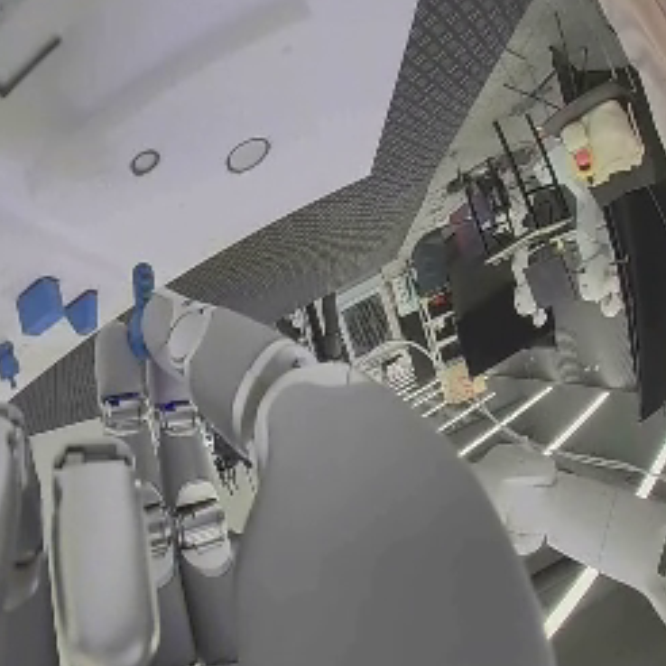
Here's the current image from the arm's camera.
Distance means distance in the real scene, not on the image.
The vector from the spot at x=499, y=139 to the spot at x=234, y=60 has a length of 2363mm.
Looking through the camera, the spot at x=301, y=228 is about 327mm away.
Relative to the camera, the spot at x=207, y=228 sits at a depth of 218mm.
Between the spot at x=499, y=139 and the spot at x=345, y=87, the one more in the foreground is the spot at x=345, y=87.
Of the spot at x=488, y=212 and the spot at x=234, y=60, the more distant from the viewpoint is the spot at x=488, y=212.
